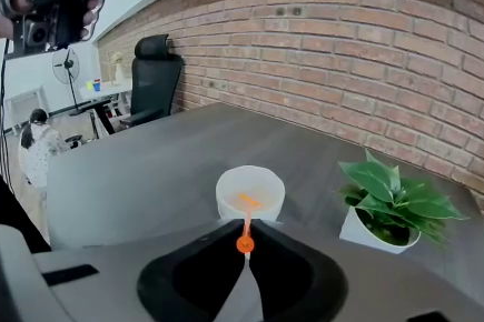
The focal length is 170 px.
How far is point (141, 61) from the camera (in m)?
1.042
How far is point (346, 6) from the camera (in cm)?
42.6
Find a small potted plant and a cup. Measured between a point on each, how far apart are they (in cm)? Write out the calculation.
Small potted plant: pixel (391, 210), depth ≈ 16.3 cm
Cup: pixel (257, 183), depth ≈ 26.4 cm
Offset across the image ≈ 16.2 cm
Depth offset = 26.4 − 16.3 = 10.1 cm
Distance = √(offset across the image² + depth offset²) = √(16.2² + 10.1²) = 19.1 cm
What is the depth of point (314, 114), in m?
0.623
